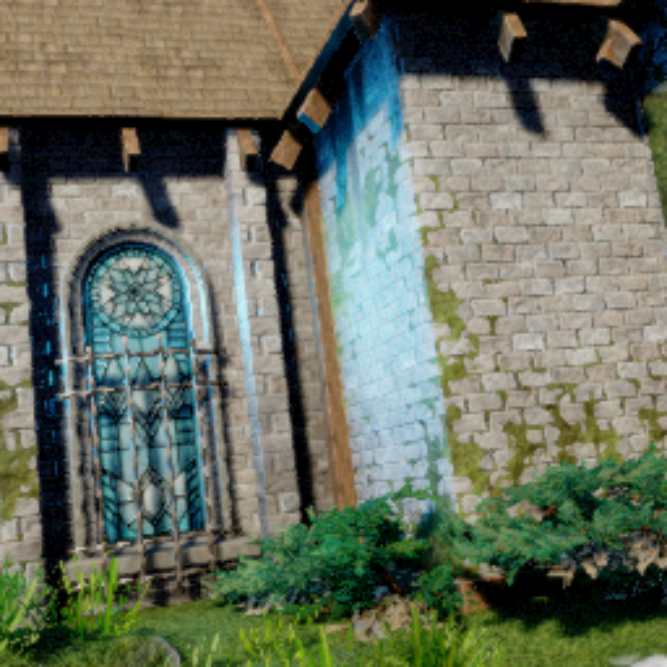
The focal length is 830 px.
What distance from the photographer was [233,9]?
1294 centimetres

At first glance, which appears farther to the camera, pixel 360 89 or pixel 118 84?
pixel 118 84

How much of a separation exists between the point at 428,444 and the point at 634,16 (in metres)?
5.21

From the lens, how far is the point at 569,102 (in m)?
9.39

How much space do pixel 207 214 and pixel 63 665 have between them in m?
6.11

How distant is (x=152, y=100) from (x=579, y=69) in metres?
5.26

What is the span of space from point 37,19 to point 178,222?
147 inches

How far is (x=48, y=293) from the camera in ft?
33.1

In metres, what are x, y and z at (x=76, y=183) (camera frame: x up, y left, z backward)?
(1.91, 3.27, -10.45)

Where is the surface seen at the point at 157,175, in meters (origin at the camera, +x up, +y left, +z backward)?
(2.07, 2.32, -10.82)

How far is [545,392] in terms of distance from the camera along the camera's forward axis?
8580mm

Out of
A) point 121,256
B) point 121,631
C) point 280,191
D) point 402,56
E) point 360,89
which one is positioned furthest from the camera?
point 280,191

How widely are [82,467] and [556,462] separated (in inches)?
213

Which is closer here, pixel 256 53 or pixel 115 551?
pixel 115 551

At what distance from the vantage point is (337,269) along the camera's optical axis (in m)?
10.7

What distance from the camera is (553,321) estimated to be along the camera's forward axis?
28.8 feet

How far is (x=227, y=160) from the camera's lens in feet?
35.6

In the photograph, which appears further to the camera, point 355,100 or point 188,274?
point 188,274

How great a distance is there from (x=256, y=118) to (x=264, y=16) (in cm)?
299

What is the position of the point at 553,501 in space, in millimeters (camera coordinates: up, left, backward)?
(-1405, -1835, -7092)

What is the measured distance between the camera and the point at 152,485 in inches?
399

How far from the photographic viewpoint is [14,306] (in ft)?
31.2

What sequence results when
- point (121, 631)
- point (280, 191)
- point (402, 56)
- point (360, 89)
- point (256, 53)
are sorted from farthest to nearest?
point (256, 53), point (280, 191), point (360, 89), point (402, 56), point (121, 631)
